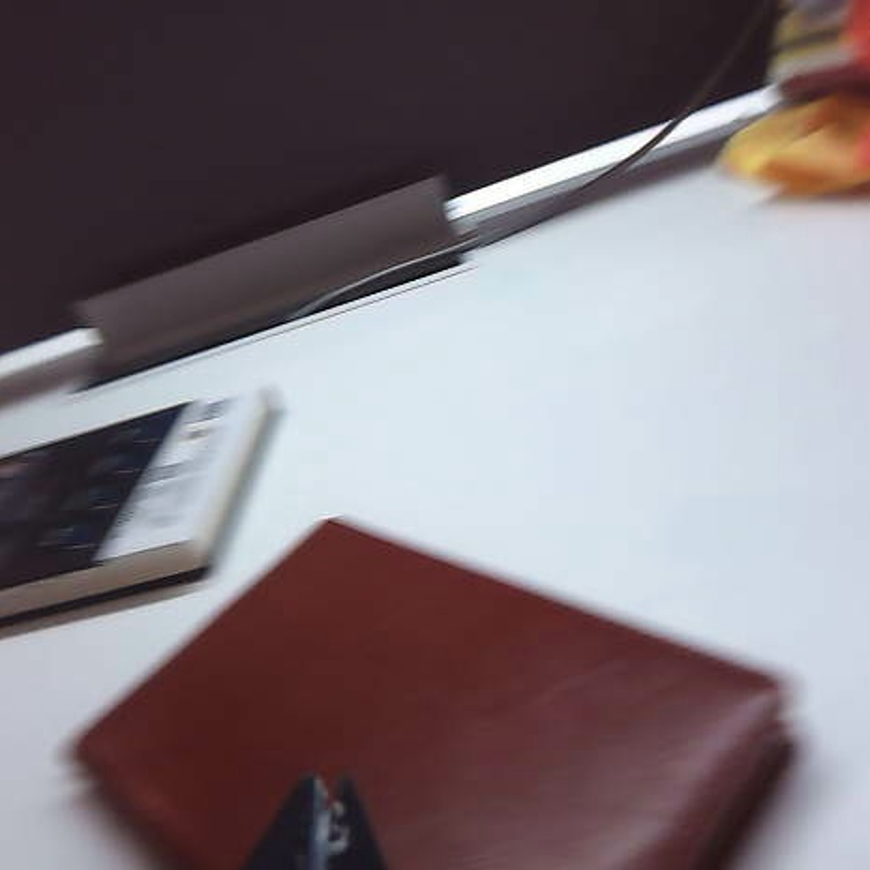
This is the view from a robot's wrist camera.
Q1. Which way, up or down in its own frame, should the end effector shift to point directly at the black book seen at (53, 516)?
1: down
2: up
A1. 1: down

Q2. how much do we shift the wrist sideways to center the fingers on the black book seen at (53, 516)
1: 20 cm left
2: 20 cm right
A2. 1: 20 cm left

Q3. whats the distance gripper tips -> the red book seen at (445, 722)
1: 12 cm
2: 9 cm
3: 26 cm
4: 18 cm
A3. 4: 18 cm

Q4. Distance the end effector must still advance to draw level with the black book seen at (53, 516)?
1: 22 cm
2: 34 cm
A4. 2: 34 cm

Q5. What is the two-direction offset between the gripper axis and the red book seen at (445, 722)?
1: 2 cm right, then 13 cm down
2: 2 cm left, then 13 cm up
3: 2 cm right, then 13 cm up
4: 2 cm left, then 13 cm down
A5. 1: 2 cm right, then 13 cm down

